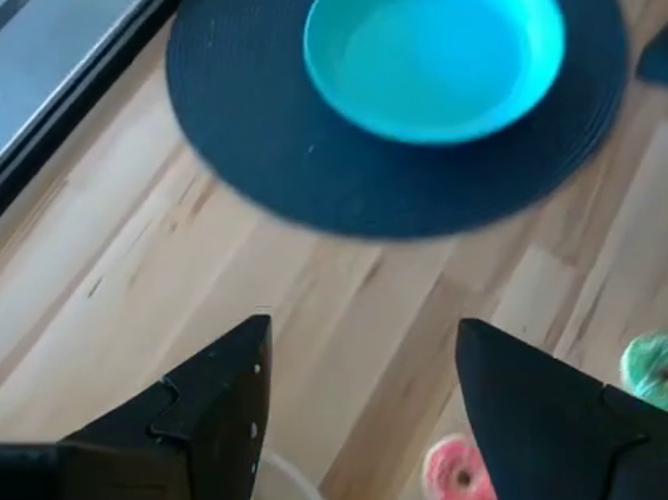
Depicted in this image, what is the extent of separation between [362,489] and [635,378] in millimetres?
182

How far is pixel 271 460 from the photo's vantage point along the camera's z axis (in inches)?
11.81

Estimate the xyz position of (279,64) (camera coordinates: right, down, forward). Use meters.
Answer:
(-0.047, -0.159, 0.442)

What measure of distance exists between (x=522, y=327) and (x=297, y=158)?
0.682 feet

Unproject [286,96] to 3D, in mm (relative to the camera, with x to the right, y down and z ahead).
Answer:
(-40, -128, 430)

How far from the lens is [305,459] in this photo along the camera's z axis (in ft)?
1.07

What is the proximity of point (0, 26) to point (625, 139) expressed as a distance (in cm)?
211.6

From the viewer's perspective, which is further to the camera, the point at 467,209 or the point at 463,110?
the point at 463,110

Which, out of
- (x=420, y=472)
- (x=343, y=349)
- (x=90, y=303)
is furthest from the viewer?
(x=90, y=303)

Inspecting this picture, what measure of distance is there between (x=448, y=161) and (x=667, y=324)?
0.608 feet

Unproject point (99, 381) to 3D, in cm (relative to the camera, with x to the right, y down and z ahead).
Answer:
(-16.4, 9.2, 35.6)

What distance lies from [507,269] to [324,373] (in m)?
0.15

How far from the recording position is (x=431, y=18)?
1.456 feet

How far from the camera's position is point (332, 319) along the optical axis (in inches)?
14.19

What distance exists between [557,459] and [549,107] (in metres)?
0.39

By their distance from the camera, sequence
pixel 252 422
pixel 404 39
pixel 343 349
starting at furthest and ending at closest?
1. pixel 404 39
2. pixel 343 349
3. pixel 252 422

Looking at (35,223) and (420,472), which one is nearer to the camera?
(420,472)

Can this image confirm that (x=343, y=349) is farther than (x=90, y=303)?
No

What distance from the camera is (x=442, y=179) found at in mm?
391

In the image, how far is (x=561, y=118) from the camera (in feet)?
1.32

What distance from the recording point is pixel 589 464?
2.50 inches

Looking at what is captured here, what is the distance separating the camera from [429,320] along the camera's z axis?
35.5 cm

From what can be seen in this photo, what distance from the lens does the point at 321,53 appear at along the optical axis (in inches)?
16.65
